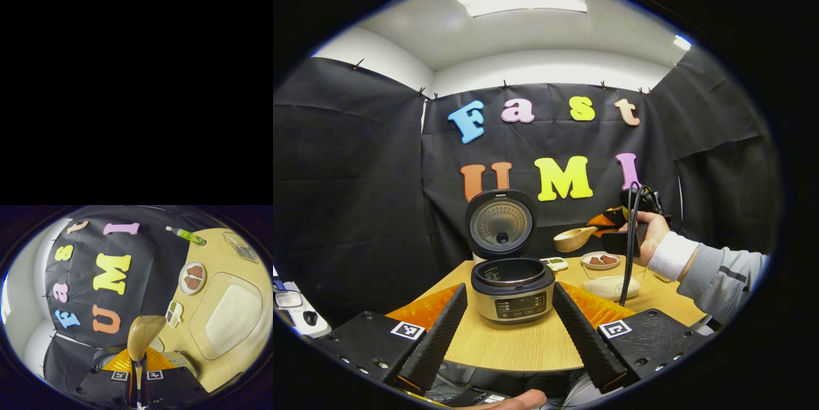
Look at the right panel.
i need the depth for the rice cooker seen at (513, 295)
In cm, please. ~34.5 cm.
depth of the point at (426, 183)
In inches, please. ~37.0 in.
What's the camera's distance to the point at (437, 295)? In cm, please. ~10.3 cm.
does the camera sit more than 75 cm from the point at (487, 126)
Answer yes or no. Yes.
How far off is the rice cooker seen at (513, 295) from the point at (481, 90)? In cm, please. ~136.2 cm.
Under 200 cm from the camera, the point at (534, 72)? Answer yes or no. Yes.
